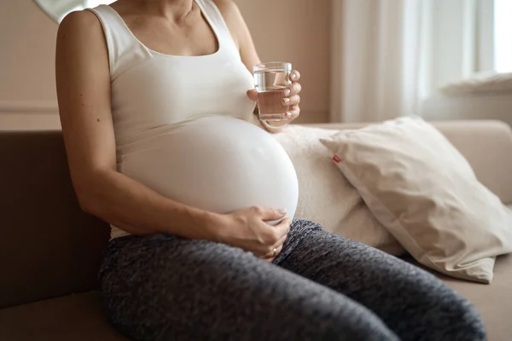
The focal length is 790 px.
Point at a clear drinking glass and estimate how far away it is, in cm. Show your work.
Location: (271, 89)
Edge pixels: (270, 120), (273, 61)
Apparent span = √((273 − 270)² + (120 − 61)²) = 59 px
True span ≈ 10.5 cm
Distance from the camera = focal length × true span / apparent span = 790 × 10.5 / 59 = 140.6 cm
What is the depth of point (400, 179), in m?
1.65
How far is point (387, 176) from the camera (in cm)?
165.8
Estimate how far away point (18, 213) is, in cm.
145.5
